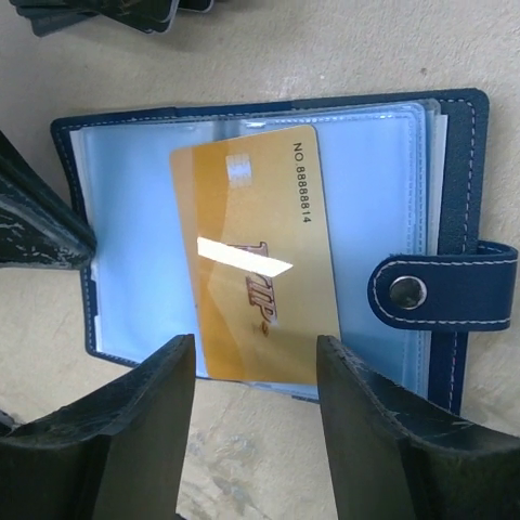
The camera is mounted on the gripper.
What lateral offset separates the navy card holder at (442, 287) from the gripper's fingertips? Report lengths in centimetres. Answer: 5.3 centimetres right.
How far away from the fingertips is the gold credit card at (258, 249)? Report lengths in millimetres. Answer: About 35 millimetres.
